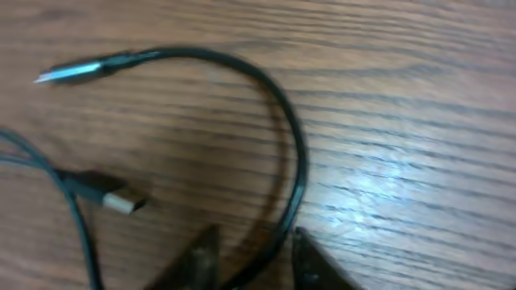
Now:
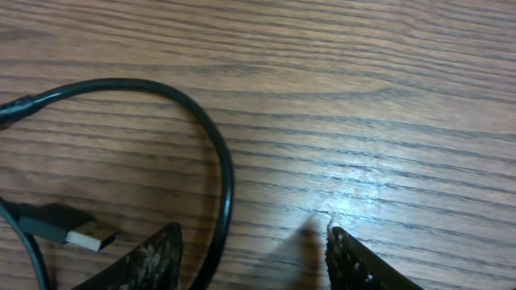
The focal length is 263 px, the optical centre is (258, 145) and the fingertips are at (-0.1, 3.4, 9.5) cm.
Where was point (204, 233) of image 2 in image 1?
[224, 202]
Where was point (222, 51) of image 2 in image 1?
[246, 28]
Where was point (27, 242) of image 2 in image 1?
[71, 203]
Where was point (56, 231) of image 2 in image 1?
[95, 193]
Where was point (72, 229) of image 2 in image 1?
[108, 192]
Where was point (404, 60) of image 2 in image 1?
[438, 36]
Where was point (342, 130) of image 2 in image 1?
[366, 107]
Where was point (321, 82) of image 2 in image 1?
[347, 59]
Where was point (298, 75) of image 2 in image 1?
[323, 51]
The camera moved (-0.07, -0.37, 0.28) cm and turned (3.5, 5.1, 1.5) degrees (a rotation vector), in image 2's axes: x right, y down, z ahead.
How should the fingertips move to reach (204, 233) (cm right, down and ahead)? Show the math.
In image 1: (224, 202)
Lens distortion: small
Corrected for the turn = (224, 202) rotated by (-3.5, -5.1, -1.5) degrees = (201, 221)
Disparity in y = 221 − 233 = -12 px
Pixels from centre = 221 − 145 = 76 px
Depth = (focal length × move down − pixels from centre × move ahead) / disparity = (263 × (-0.37) − 76 × 0.28) / (-12) = (-97.31 − 21.28) / (-12) = -118.59 / (-12) = 9.9 cm
Right of the camera = (x − centre x) × depth / focal length = (204 − 258) × 9.9 / 263 = -2.0 cm
Down from the camera = (y − centre y) × depth / focal length = (233 − 145) × 9.9 / 263 = 3.3 cm
Offset = (right, down, depth) − fingertips = (-2.0, 3.3, 9.9) − (-0.1, 3.4, 9.5) = (-1.9, -0.1, 0.4) cm
Would closing now pinch that exact spot? yes
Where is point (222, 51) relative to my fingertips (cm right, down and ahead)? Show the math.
In image 1: (246, 28)
Lens distortion: small
Corrected for the turn = (246, 28) rotated by (-3.5, -5.1, -1.5) degrees = (220, 47)
Disparity in y = 47 − 51 = -4 px, too small to triangulate
Depth ≈ 12.8 cm
Right of the camera = (x − centre x) × depth / focal length = (222 − 258) × 12.8 / 263 = -1.8 cm
Down from the camera = (y − centre y) × depth / focal length = (51 − 145) × 12.8 / 263 = -4.6 cm
Offset = (right, down, depth) − fingertips = (-1.8, -4.6, 12.8) − (-0.1, 3.4, 9.5) = (-1.7, -8.0, 3.3) cm
Would closing now pinch that exact spot? no
